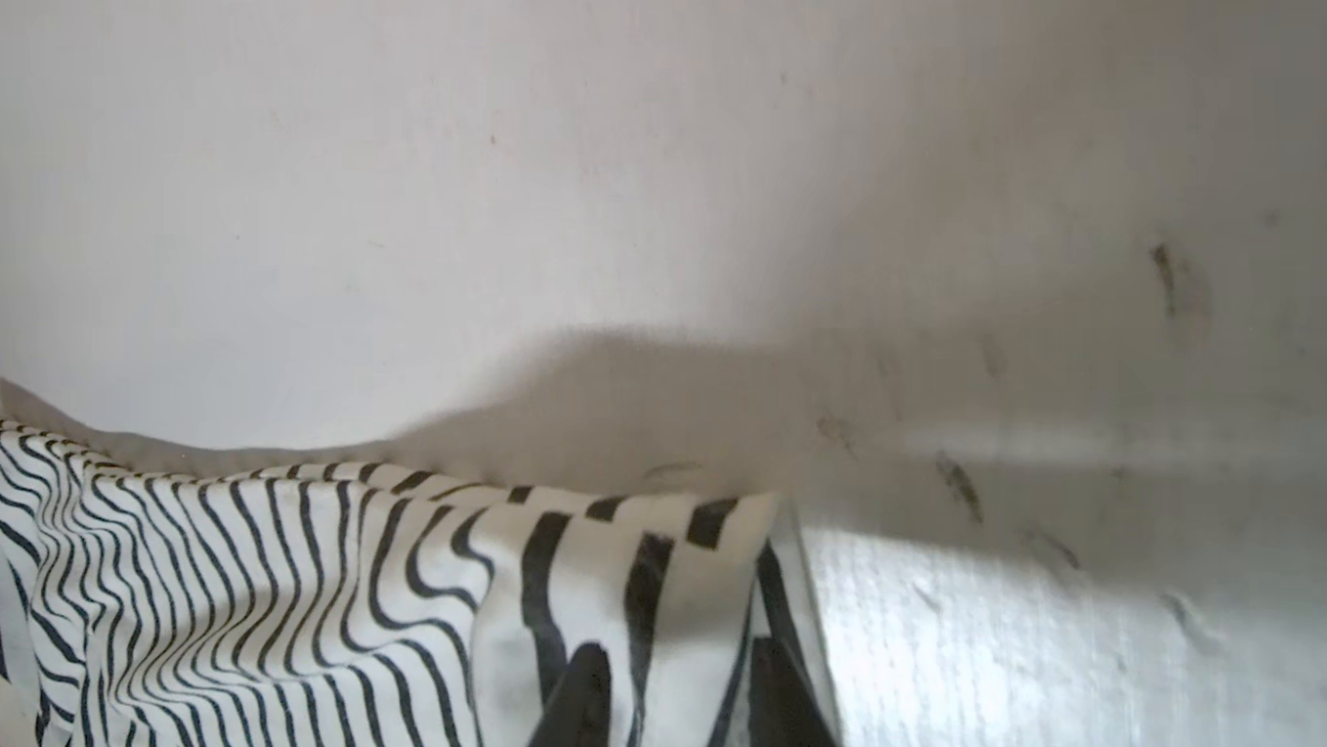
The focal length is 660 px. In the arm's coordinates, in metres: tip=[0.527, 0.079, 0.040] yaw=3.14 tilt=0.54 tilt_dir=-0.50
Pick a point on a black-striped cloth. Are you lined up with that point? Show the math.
Black-striped cloth: pixel (279, 651)
Spot straight below the gripper: (688, 655)
Gap right in the picture ≈ -0.150 m
Gap up in the picture ≈ -0.070 m
Picture right, in the arm's axes = (cos(yaw), sin(yaw)) = (cos(3.14), sin(3.14)) = (-1.000, 0.002)
Picture up, in the arm's axes = (-sin(yaw), cos(yaw)) = (-0.002, -1.000)
Move = gap right × picture right + gap up × picture up = -0.150 × (-1.000, 0.002) + (-0.070) × (-0.002, -1.000) = (0.150, 0.070) m
Target = tip + move = (0.527, 0.079) + (0.150, 0.070) = (0.677, 0.149) m
Length of the move = √(0.150² + 0.070²) = 0.166 m
Lined up (within 0.02 m)? 0.166 ≥ 0.02, so no
